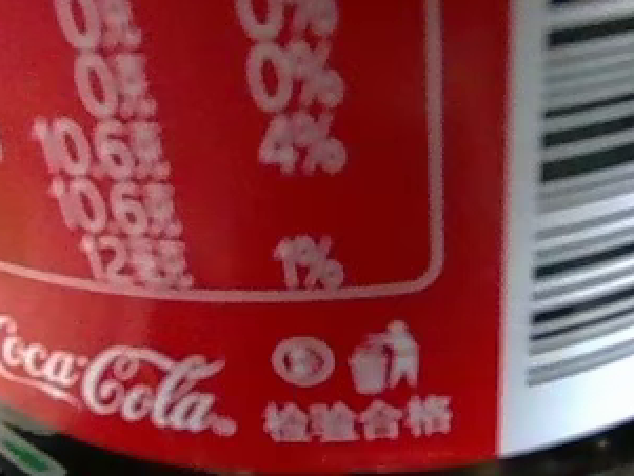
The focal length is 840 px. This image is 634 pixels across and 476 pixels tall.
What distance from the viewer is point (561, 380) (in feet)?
0.178

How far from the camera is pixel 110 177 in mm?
52

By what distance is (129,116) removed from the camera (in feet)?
0.161

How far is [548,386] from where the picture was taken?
5.4 cm

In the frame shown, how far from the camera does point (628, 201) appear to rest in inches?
1.99

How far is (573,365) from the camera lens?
0.054m
